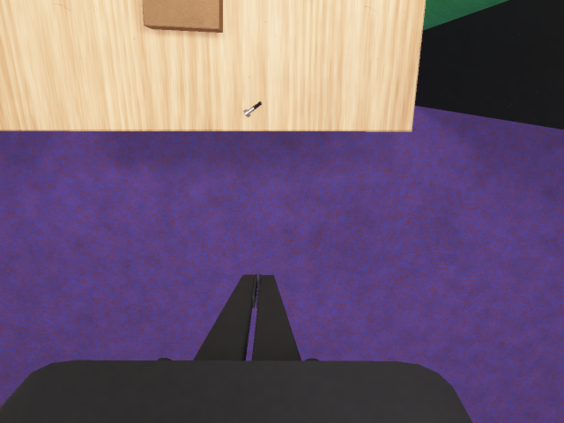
Figure out the depth difference between point 379,340 and the closer bolt at 252,109
Use mm. No need to be exact.
=> 1004
Which has more distance from the camera: point 541,55 or point 460,188?
=> point 460,188
At what distance from the camera does point 528,20 appear (mm)? No need to be exact.
=> 647
